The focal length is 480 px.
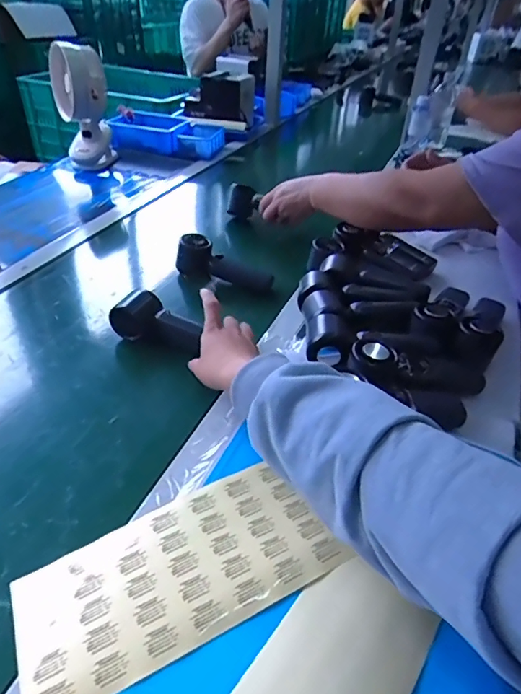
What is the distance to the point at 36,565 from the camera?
1.337 ft

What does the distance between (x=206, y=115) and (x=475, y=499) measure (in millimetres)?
1511

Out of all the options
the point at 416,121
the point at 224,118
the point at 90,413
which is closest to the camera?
the point at 90,413

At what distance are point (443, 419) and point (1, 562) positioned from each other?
1.484 feet

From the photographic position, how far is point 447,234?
788mm

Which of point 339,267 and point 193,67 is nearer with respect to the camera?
point 339,267

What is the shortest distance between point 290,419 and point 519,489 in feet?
0.567

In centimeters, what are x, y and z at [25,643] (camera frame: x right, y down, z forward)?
(-17.2, 21.7, 35.1)

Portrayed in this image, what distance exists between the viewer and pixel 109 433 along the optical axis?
518mm

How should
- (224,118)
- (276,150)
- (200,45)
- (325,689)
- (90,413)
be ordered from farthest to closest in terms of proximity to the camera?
(200,45) → (276,150) → (224,118) → (90,413) → (325,689)

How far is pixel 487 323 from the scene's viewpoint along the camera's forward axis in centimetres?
64.0

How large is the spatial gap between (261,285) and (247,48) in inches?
75.01

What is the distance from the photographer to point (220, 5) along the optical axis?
205.5 cm

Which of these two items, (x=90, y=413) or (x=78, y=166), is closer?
(x=90, y=413)

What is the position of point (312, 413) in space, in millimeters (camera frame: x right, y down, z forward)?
(40, 52, 376)

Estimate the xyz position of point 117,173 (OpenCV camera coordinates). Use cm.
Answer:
(-38.6, -46.8, 129.1)

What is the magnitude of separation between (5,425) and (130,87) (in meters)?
1.959

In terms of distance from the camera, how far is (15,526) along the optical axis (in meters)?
0.432

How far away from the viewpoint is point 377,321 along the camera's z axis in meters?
0.635

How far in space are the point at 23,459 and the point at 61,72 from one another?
1001 mm

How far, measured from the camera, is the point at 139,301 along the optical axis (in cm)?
64.1

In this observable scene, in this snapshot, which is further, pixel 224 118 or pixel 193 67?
pixel 193 67

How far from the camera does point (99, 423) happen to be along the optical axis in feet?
1.740
